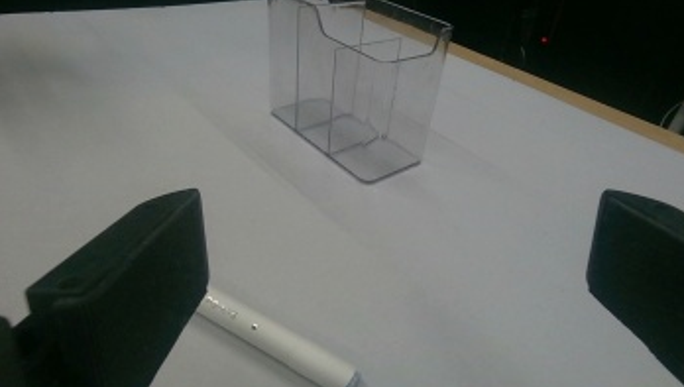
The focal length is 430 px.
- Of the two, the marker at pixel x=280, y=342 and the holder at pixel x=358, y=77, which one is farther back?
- It would be the holder.
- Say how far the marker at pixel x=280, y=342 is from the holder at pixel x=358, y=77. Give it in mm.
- approx 157 millimetres
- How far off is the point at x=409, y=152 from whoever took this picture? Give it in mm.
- The depth is 303 millimetres.
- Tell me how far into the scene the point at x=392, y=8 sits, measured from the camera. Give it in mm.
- 293 millimetres or so.
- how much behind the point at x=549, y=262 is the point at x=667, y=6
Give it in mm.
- The gap is 1245 millimetres.
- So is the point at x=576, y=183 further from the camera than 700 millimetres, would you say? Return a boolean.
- False
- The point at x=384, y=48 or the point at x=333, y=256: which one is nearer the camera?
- The point at x=333, y=256 is closest.
